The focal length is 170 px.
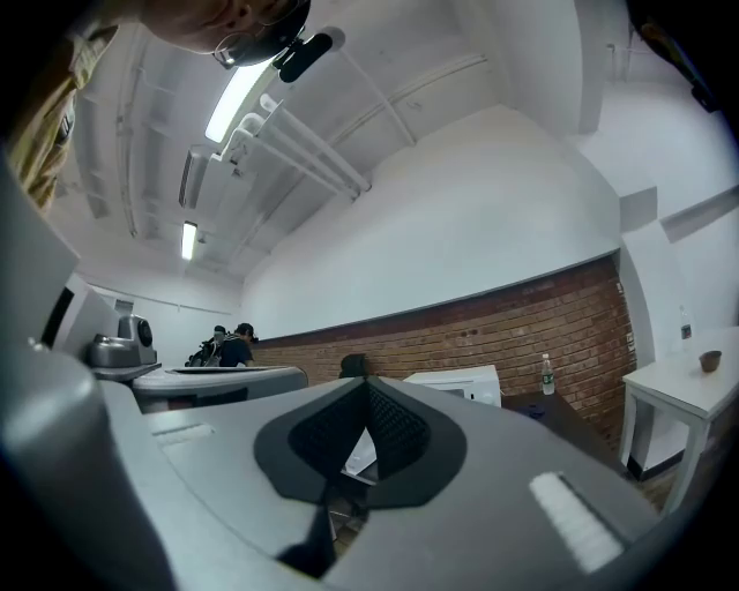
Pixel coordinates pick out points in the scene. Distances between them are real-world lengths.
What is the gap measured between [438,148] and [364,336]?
74.77 inches

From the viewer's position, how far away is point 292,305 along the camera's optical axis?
2165mm

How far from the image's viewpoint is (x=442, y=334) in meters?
1.16

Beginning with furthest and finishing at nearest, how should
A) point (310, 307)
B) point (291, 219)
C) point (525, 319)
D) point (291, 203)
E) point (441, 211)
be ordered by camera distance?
point (291, 219)
point (291, 203)
point (310, 307)
point (441, 211)
point (525, 319)

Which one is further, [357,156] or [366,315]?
[357,156]

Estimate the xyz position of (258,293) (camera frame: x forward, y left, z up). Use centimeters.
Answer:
(310.3, 220.2, -2.2)

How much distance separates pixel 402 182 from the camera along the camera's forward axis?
4.791ft

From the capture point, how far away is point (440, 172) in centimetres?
123.7

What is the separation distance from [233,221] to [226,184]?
74.9 centimetres

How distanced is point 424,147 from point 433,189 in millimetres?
615

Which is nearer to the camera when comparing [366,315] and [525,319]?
[525,319]

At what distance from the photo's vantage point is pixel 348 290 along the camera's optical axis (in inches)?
63.15

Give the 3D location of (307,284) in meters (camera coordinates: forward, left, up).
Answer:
(2.038, 0.748, 0.099)

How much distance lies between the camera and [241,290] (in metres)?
3.94

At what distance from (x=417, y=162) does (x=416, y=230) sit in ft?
2.53

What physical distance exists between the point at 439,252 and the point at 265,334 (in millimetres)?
2811

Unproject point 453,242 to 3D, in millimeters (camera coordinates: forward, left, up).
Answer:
(1095, -569, 339)

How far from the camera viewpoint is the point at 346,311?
1559mm

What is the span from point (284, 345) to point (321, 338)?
903 mm

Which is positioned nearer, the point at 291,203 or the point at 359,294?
the point at 359,294

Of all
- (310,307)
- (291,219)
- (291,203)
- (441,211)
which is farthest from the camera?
(291,219)

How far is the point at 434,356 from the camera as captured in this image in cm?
115.4

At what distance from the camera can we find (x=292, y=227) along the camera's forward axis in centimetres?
259.4
